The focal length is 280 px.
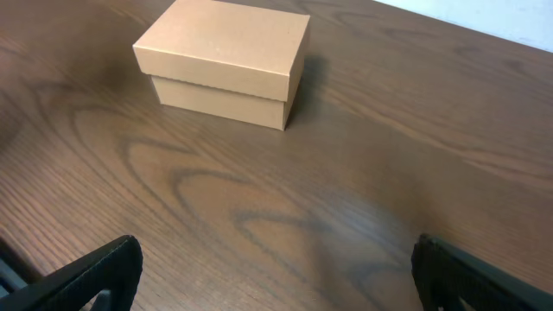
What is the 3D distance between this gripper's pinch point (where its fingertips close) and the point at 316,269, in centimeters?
22.1

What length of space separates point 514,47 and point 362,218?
19.30 inches

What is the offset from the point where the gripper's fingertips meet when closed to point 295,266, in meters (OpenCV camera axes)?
(0.022, 0.083, 0.200)

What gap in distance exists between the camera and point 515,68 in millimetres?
490

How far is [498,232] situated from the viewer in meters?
0.319

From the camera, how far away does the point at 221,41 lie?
34.3 cm

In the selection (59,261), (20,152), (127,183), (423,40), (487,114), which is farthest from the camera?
(423,40)

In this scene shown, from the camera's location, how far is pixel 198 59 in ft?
1.068

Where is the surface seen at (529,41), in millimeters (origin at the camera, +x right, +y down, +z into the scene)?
(485, -215, 529)

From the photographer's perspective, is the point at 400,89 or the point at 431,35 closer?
the point at 400,89

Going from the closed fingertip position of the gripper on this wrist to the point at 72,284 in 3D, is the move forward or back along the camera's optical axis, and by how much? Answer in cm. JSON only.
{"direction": "back", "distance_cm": 2.7}

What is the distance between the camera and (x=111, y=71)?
46.7 cm

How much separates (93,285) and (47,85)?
506 mm

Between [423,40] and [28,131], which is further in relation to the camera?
[423,40]

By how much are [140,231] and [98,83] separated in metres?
0.278

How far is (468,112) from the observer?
1.398 feet

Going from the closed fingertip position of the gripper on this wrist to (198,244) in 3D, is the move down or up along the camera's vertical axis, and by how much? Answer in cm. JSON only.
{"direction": "down", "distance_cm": 6.4}

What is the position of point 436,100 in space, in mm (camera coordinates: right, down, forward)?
(257, -85, 440)

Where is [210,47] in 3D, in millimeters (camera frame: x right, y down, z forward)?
(-76, -127, 335)

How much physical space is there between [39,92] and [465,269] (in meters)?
0.569

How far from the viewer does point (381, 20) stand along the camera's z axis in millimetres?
572

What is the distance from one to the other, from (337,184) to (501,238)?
0.628 ft

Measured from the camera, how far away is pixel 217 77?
1.117 ft

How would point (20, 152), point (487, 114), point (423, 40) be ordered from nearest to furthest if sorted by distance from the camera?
point (20, 152), point (487, 114), point (423, 40)

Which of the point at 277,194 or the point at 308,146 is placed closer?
the point at 277,194

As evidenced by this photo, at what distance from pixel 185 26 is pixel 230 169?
194mm

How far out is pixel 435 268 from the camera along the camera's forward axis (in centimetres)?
7.9
